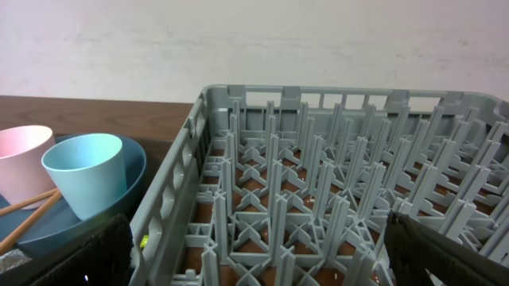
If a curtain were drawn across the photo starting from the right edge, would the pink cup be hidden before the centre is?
no
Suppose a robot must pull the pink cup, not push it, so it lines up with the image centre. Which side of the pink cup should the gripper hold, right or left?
right
